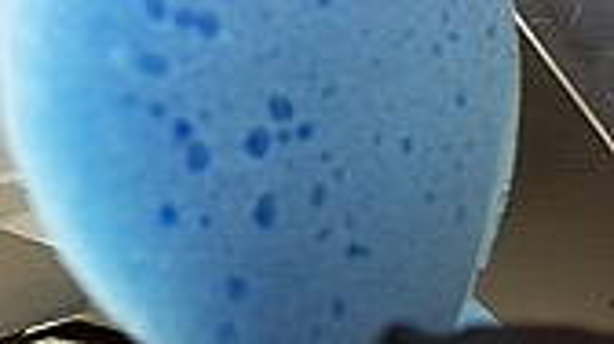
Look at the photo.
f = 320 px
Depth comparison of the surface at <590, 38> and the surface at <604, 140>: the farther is the surface at <590, 38>.
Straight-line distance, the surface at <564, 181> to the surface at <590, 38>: 0.317 metres.
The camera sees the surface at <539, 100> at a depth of 0.198 metres.
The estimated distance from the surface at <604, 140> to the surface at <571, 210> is 0.048 metres.
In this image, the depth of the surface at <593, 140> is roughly 0.195 metres.
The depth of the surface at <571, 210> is 0.210 metres.
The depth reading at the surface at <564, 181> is 0.205 metres.
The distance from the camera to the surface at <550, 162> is 0.205 metres.
